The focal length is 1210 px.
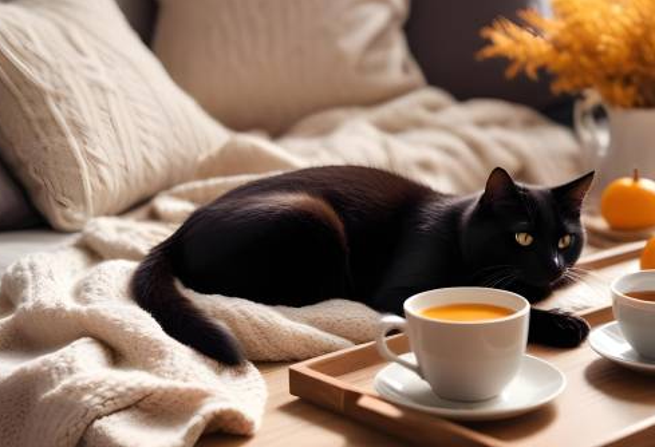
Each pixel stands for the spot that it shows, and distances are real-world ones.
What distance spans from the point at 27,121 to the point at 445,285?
0.85 m

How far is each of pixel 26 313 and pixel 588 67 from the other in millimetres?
1036

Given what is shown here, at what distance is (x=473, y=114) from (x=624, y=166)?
1.70 ft

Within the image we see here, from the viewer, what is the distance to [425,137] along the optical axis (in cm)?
234

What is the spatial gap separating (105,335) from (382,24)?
144 centimetres

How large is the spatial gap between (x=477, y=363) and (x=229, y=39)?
1.55 m

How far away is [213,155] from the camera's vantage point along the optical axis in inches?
83.8

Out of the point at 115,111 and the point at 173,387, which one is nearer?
the point at 173,387

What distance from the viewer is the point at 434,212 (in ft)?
4.96

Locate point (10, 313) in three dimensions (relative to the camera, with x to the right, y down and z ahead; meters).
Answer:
(-0.40, 0.11, 1.55)

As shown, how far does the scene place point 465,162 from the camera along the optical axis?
2267 mm

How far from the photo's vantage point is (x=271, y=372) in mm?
1322

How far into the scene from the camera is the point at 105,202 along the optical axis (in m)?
1.98

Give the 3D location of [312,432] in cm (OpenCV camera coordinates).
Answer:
(-1, 20, 114)

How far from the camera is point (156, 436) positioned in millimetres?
1123

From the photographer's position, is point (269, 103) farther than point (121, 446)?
Yes

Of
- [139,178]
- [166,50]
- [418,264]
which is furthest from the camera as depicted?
[166,50]

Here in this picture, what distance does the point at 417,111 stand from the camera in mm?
2486

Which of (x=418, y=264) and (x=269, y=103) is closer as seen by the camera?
(x=418, y=264)

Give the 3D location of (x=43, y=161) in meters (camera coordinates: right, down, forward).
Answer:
(-0.45, -0.10, 1.95)

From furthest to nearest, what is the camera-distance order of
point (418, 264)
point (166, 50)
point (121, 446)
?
1. point (166, 50)
2. point (418, 264)
3. point (121, 446)

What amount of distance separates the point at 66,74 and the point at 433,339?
1.13 metres

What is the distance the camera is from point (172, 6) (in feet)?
8.22
